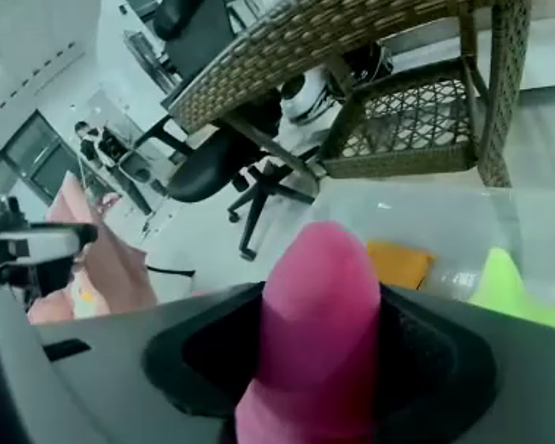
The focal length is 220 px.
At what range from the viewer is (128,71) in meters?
3.01

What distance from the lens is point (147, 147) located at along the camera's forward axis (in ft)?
10.76

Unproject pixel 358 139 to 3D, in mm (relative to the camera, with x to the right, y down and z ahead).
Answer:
(208, -212, 524)

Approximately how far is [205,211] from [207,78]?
1.57 meters

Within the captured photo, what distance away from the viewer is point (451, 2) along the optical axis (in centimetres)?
6.8

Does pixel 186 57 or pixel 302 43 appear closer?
pixel 302 43

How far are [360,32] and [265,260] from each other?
945 millimetres

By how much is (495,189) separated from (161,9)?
1389 mm

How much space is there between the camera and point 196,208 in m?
1.92

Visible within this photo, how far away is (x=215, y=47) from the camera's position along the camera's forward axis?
75.4 centimetres

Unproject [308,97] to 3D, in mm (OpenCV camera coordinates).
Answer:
(143, -639, 1019)

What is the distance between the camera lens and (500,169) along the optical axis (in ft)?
0.80

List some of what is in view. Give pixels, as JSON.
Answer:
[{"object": "magenta pillow", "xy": [314, 368]}]

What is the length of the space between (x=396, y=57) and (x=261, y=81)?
1278mm

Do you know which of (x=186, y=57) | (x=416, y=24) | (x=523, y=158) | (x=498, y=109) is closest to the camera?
(x=416, y=24)

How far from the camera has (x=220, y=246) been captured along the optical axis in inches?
52.29

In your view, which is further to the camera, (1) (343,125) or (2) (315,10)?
(1) (343,125)

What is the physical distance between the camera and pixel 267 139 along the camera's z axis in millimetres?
472
